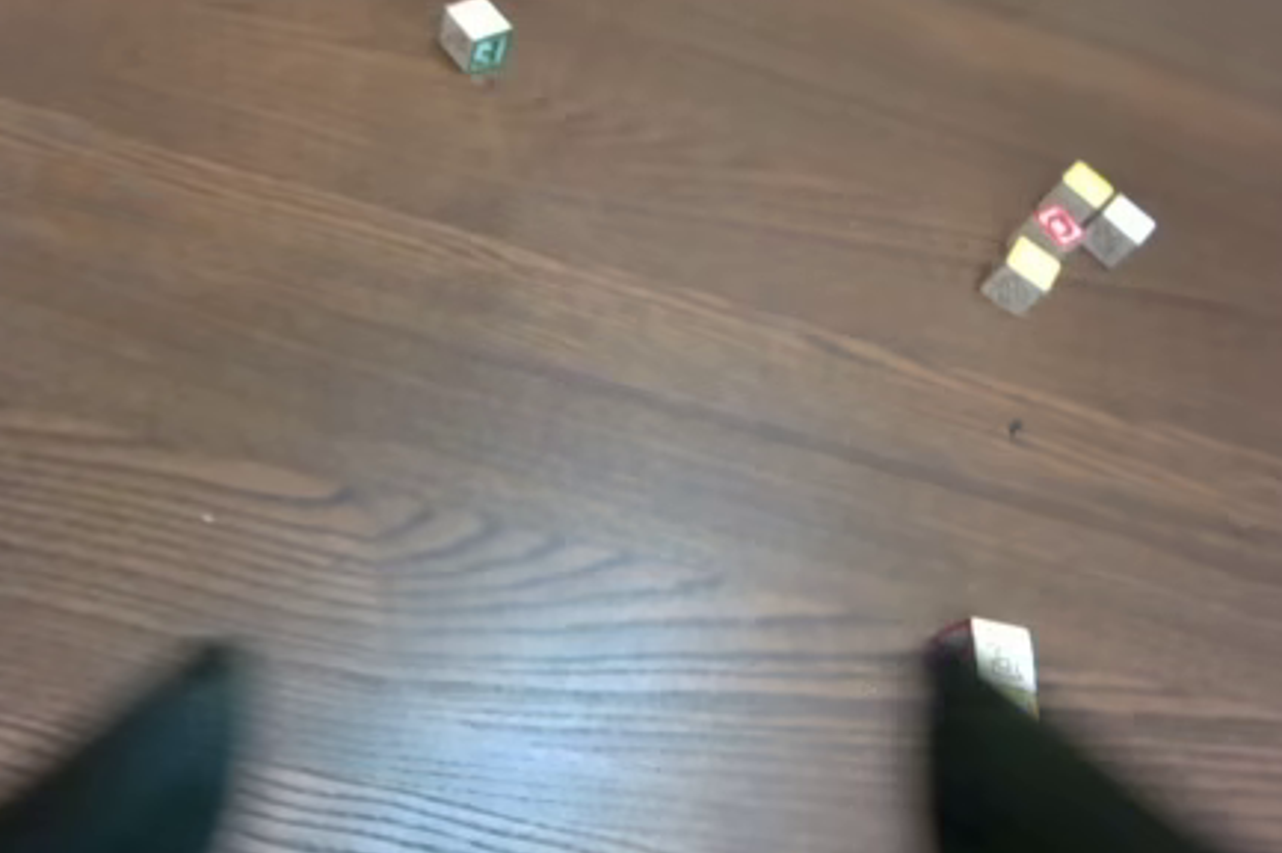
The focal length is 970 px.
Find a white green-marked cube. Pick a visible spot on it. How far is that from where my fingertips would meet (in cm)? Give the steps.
Where the fingertips would meet: pixel (559, 689), depth ≈ 9.5 cm
White green-marked cube: pixel (478, 31), depth ≈ 56.9 cm
Forward = object depth − fingertip depth = 56.9 − 9.5 = 47.4 cm
Right of the fingertips ≈ -5.3 cm
Down from the fingertips ≈ -22.2 cm
Straight-line distance = √(forward² + right² + down²) = √(47.4² + (-5.3)² + (-22.2)²) = 52.6 cm
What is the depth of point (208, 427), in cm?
43.8
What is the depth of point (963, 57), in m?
0.728
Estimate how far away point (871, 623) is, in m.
0.472
